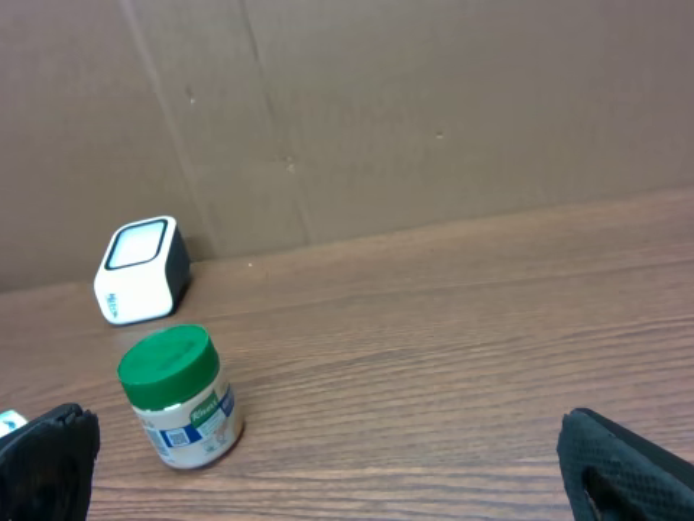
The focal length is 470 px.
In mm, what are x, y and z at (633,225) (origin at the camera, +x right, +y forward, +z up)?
(309, 508, 38)

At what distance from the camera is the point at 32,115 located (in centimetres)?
62.2

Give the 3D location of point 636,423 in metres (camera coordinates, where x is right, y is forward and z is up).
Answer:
(0.179, 0.292, -0.100)

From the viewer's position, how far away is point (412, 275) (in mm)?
515

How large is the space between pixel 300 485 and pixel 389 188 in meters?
0.396

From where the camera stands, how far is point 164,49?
1.835 feet

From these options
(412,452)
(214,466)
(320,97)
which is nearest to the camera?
(412,452)

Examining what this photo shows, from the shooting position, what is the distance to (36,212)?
0.698m

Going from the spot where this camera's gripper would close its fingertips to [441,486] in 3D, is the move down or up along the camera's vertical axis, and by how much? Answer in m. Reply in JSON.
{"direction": "down", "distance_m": 0.102}

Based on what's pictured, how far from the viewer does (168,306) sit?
0.549m

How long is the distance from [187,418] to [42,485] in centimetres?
25.0

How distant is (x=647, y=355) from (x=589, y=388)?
2.19 inches

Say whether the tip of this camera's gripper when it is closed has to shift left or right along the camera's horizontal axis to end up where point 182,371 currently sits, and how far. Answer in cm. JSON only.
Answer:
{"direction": "left", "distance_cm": 10.4}

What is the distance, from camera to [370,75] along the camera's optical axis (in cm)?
54.7

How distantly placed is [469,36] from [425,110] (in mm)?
90

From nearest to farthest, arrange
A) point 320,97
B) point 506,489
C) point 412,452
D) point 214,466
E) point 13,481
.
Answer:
point 13,481 → point 506,489 → point 412,452 → point 214,466 → point 320,97

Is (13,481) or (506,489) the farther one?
(506,489)

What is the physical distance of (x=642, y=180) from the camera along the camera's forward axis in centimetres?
56.7

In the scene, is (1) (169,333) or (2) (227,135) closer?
(1) (169,333)

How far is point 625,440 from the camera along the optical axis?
77 millimetres

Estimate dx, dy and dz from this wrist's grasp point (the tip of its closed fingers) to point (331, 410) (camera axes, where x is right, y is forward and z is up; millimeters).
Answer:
(-10, 265, -80)

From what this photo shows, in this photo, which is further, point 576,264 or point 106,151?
point 106,151

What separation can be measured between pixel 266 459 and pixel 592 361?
0.246 metres

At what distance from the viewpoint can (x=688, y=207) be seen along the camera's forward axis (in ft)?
1.687

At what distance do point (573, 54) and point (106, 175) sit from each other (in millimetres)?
612

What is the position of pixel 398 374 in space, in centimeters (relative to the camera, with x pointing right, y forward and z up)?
(4.1, 38.1, -9.2)

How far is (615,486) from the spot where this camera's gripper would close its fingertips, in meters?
0.050
